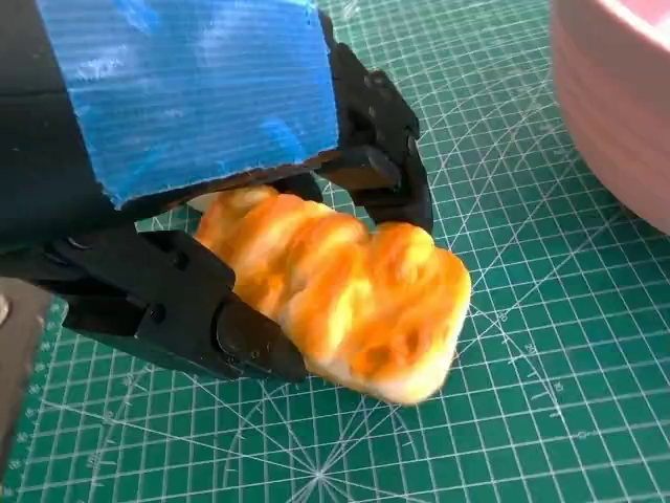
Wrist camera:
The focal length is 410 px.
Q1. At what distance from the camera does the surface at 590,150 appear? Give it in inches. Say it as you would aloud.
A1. six inches

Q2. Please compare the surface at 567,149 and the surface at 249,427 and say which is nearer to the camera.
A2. the surface at 249,427

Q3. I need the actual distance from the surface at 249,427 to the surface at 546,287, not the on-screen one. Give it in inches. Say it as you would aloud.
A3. five inches

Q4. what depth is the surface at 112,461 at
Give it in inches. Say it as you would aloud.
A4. six inches

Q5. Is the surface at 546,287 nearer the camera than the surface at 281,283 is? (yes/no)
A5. no

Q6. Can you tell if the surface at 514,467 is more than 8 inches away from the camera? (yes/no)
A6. no

